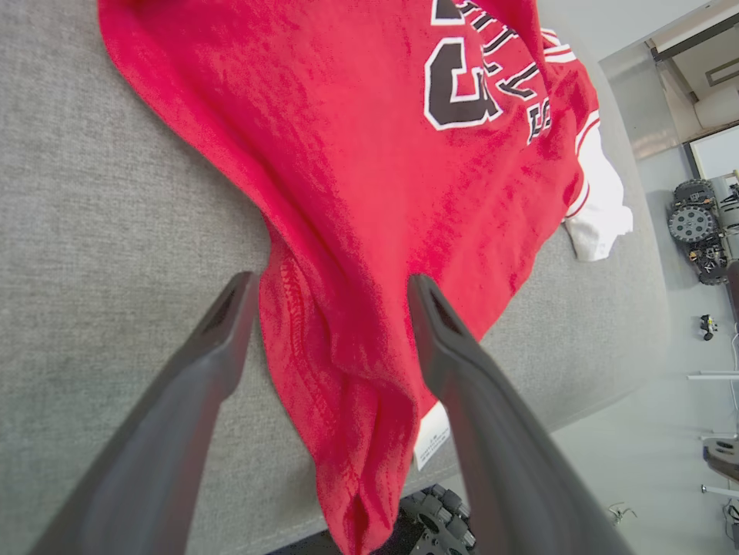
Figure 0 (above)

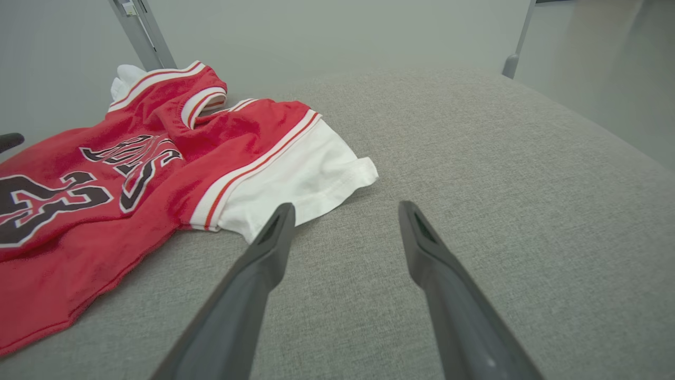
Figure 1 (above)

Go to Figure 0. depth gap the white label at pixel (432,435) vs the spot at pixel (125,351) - 0.082 m
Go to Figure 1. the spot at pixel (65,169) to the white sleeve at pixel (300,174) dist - 0.261 m
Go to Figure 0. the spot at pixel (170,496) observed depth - 0.056 m
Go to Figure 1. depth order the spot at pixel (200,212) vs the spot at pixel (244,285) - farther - The spot at pixel (200,212)
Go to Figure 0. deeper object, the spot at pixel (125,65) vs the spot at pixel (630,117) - The spot at pixel (630,117)
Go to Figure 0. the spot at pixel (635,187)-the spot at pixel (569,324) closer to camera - The spot at pixel (569,324)
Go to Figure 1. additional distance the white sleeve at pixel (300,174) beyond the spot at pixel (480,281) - 0.036 m
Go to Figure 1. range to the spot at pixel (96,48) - 0.577 m
